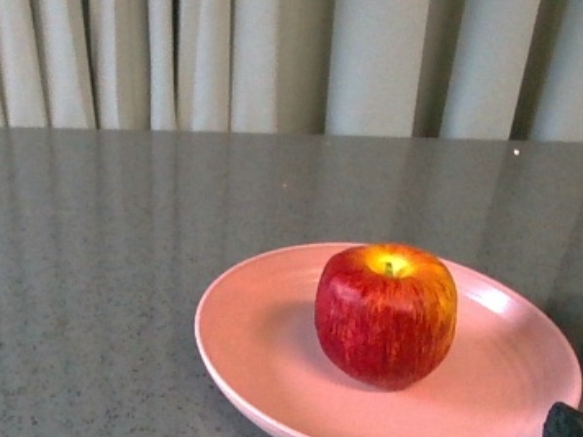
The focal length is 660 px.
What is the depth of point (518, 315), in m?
0.37
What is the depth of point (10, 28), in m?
0.67
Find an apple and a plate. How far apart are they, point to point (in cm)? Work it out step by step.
Apple: pixel (387, 295), depth ~ 30.2 cm
Plate: pixel (470, 418), depth ~ 31.7 cm
Gap in the image plane ~ 7.6 cm
Depth gap = 31.7 - 30.2 = 1.5 cm
Total distance = sqrt(gap in the image plane**2 + depth gap**2) = sqrt(7.6**2 + 1.5**2) = 7.7 cm
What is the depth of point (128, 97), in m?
0.72
